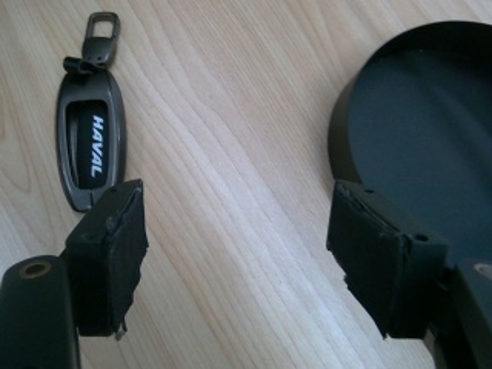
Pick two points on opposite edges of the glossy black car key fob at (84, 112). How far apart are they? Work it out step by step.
Physical size ≈ 3.9 cm
Edge pixels: (57, 112), (123, 112)
Size in pixels = 123 − 57 = 66 px
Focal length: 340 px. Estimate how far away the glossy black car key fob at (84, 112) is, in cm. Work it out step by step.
Depth = focal length × physical size ÷ size in pixels = 340 × 3.9 ÷ 66 = 20.1 cm
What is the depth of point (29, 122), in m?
0.213
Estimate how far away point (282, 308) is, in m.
0.194
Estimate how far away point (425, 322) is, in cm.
6.9
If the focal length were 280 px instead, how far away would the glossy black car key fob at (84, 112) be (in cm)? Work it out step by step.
Depth = focal length × physical size ÷ size in pixels = 280 × 3.9 ÷ 66 = 16.5 cm
